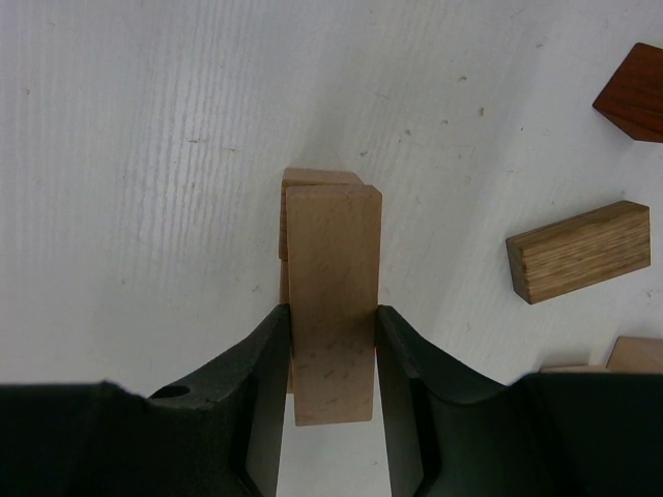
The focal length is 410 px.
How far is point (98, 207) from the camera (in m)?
0.165
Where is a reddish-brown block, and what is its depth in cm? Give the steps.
Position in the image: (634, 93)
Endpoints: (627, 54), (627, 135)
Span in the image = 135 - 54 = 81 px
Real span ~ 3.2 cm
Distance = focal length * real span / span in the image = 410 * 3.2 / 81 = 16.2 cm
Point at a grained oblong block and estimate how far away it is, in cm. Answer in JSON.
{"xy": [579, 252], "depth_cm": 17.8}
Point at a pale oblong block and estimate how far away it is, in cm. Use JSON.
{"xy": [332, 260], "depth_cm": 13.2}
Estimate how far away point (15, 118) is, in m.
0.151
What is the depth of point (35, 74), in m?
0.147
